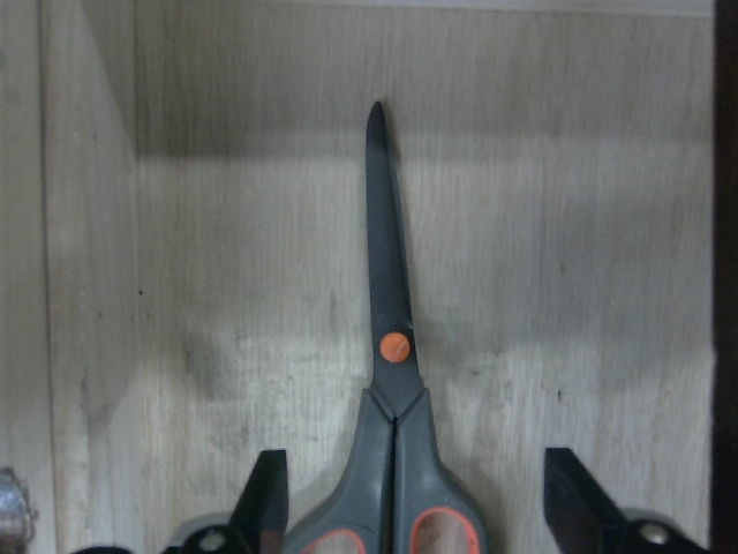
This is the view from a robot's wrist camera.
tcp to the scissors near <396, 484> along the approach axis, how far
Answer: 1.8 cm.
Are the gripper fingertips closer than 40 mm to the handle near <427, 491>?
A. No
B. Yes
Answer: B
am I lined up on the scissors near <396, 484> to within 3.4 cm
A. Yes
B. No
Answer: A
